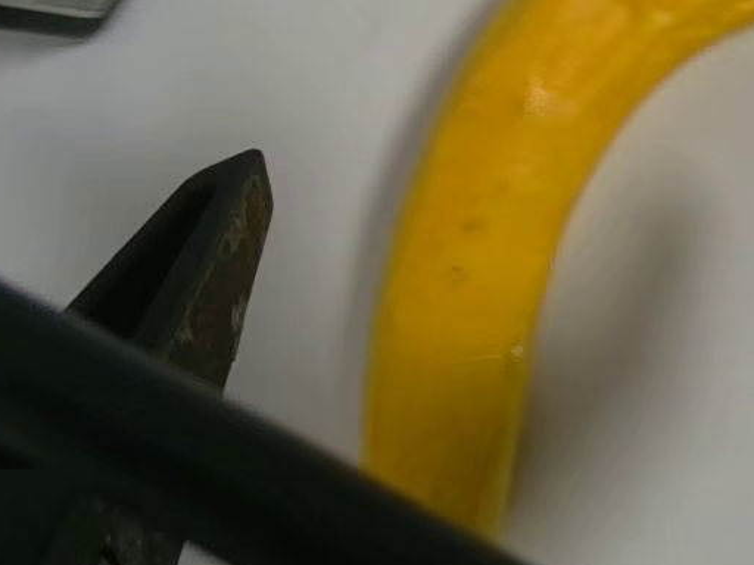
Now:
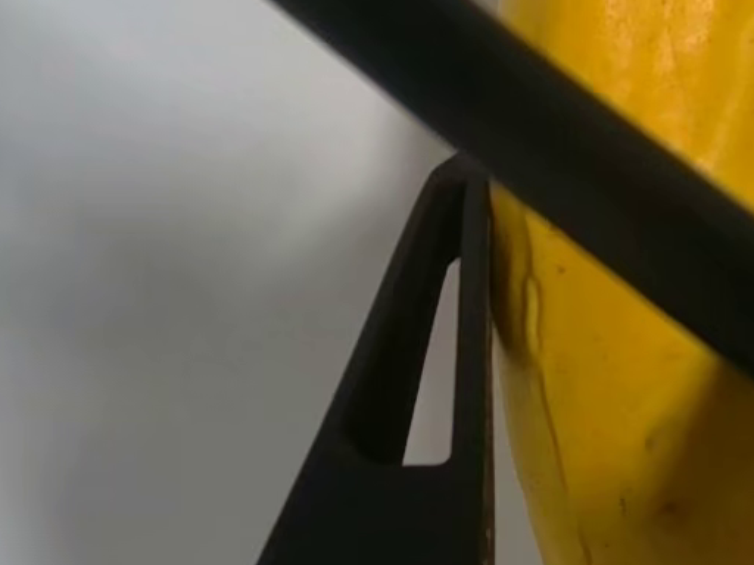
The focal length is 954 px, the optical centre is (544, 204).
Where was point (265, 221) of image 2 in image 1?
[350, 60]
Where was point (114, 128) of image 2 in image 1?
out of view
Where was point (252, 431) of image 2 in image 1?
[288, 203]
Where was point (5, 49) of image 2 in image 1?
out of view
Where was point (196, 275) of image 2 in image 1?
[290, 82]
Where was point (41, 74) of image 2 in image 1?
out of view
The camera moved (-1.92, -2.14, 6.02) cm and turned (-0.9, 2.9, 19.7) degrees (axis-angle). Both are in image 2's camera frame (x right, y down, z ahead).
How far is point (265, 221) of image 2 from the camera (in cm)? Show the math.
Same point in image 1: (350, 60)
Lens distortion: small
Without the rotation = (350, 60) rotated by (0.9, -2.9, -19.7) degrees = (259, 126)
Parallax in y = 126 - 221 = -95 px
Pixels from centre = 126 - 204 = -78 px
Depth = (focal length × move down - pixels from centre × move ahead) / parallax = (954 × (-2.14) - (-78) × 6.02) / (-95) = (-2041.56 - (-469.56)) / (-95) = -1572 / (-95) = 16.5 cm
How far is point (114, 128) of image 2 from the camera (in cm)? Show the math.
Same point in image 1: out of view, so can't triangulate
Depth ≈ 16.4 cm
